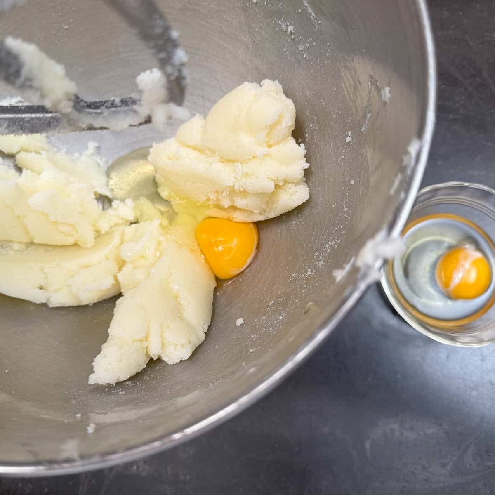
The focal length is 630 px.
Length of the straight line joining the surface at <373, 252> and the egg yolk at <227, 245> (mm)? It's about 107 mm.
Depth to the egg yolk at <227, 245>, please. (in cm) Somewhere near 36 cm.
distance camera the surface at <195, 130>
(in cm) I'd estimate 36 cm.
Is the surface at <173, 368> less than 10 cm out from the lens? No
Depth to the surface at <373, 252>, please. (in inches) Estimated at 11 in.
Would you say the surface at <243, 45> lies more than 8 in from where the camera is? Yes
